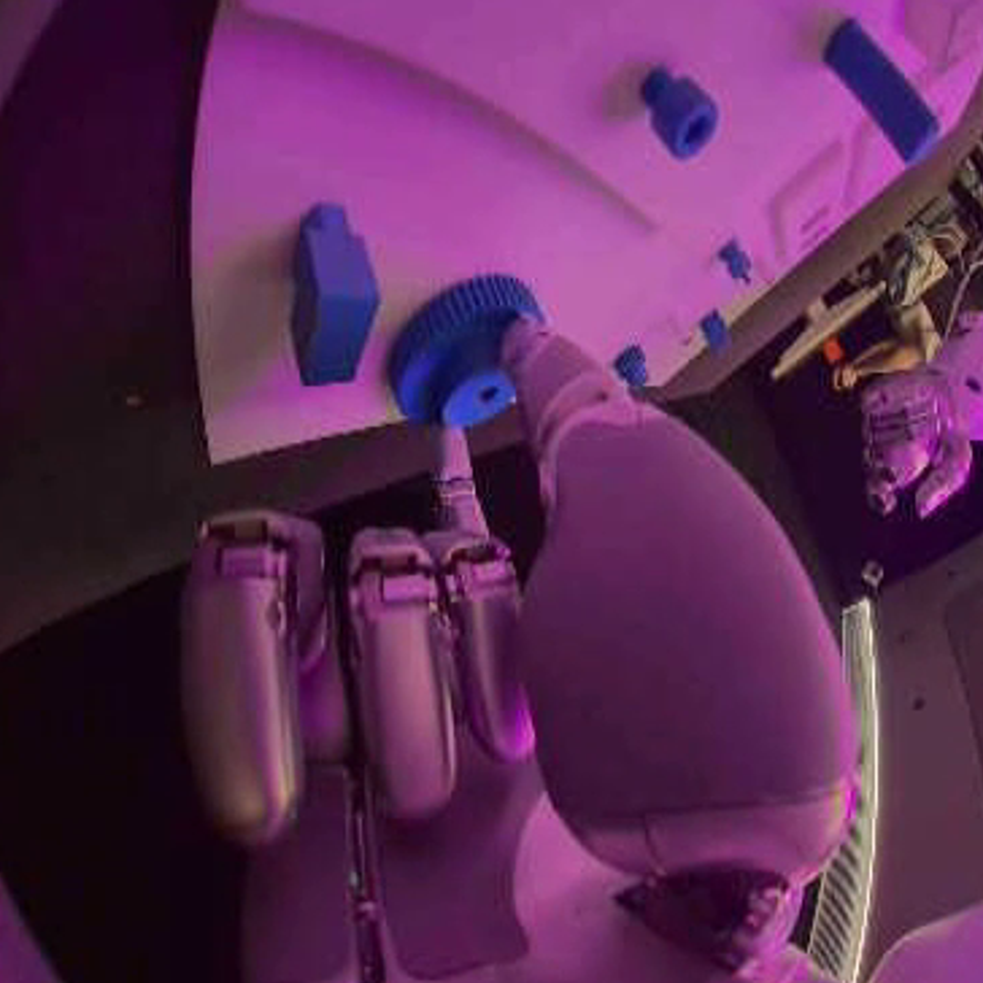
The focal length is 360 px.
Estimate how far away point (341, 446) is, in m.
0.15
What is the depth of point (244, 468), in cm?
11.1
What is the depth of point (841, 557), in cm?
220.2
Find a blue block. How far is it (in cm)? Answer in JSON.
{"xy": [336, 293], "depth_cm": 5.2}
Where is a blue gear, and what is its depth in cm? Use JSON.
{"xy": [444, 365], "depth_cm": 11.2}
